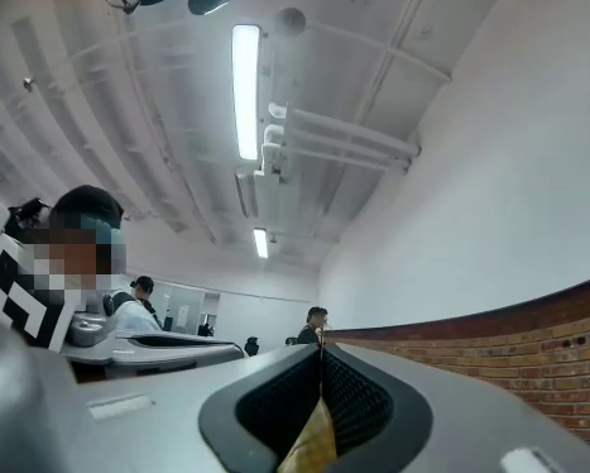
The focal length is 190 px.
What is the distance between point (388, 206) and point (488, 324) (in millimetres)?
1470

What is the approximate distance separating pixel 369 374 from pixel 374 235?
225.9cm

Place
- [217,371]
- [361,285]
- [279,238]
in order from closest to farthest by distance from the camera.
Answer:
[217,371]
[361,285]
[279,238]

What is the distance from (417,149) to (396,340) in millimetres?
1801

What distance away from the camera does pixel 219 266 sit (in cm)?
497.8

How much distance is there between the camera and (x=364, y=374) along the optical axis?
6.9 centimetres

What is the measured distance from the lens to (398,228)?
1.634 m

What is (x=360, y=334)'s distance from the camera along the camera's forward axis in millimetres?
2305

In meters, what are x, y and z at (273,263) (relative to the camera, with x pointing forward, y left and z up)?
(5.121, 0.586, -0.726)

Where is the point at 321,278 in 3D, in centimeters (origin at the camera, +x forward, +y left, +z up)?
(482.8, -67.7, -110.1)

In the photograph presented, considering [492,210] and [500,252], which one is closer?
[500,252]

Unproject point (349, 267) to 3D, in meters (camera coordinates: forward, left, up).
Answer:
(2.856, -0.842, -0.482)

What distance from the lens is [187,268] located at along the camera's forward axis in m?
4.875

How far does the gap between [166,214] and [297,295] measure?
12.674ft

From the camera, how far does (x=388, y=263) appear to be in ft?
5.623

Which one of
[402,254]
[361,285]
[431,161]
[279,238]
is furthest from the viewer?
[279,238]

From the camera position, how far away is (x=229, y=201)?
361.9 centimetres

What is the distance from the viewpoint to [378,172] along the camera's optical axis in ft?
6.897

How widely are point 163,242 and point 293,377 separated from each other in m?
6.363

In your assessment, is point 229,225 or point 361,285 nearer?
point 361,285

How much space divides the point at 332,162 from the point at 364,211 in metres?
0.809

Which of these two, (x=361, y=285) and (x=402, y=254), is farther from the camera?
(x=361, y=285)

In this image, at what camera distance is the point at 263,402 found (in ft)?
0.202
